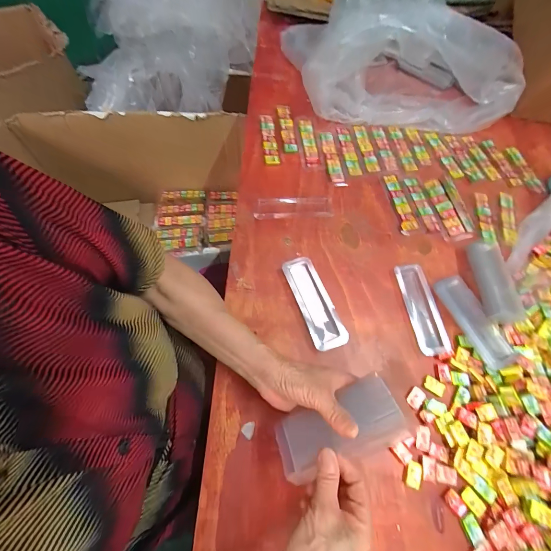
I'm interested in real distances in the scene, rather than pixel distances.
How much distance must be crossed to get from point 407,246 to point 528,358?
229 millimetres

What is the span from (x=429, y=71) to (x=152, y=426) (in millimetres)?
885

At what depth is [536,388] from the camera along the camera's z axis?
0.384 metres

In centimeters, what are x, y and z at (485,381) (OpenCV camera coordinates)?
(29.0, 14.6, 39.5)

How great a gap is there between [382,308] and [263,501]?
0.288 meters

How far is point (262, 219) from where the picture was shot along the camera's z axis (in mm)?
491

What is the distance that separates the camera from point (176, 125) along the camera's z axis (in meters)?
0.681

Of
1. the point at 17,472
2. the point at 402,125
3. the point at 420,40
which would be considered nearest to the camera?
the point at 17,472

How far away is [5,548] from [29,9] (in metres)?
1.793

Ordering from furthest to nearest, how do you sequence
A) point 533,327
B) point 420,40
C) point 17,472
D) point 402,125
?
point 402,125 → point 420,40 → point 533,327 → point 17,472

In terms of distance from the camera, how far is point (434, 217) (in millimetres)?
507

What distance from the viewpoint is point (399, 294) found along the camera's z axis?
1.468 feet

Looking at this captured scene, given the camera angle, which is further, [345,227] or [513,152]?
[513,152]

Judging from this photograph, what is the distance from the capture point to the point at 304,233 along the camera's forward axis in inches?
18.99

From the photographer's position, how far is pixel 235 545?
325 mm

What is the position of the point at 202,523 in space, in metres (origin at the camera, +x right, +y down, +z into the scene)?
(-0.079, 0.270, 0.331)

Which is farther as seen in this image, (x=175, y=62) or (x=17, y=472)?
(x=175, y=62)

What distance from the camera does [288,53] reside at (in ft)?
2.474

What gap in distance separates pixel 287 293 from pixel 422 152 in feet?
1.302

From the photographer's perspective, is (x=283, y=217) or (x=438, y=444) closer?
(x=438, y=444)

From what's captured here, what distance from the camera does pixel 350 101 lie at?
22.08 inches

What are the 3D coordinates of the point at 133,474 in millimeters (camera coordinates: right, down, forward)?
(-126, 176, 271)

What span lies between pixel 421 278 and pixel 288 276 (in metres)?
0.214
